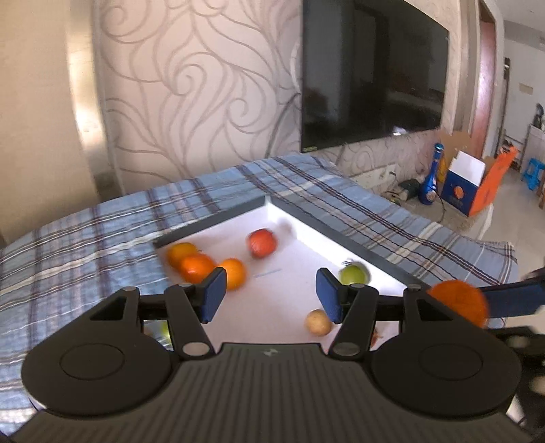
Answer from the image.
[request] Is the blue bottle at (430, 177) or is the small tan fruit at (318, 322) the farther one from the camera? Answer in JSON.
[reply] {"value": "blue bottle"}
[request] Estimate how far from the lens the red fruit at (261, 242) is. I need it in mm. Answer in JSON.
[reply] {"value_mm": 290}
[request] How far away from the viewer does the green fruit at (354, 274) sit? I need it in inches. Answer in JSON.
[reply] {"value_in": 9.4}
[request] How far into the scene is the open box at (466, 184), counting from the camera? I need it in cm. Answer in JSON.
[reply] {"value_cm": 99.4}
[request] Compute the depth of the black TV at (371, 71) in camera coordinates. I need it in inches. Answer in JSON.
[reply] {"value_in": 25.2}
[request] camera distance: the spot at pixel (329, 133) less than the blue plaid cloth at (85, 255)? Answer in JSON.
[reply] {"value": false}
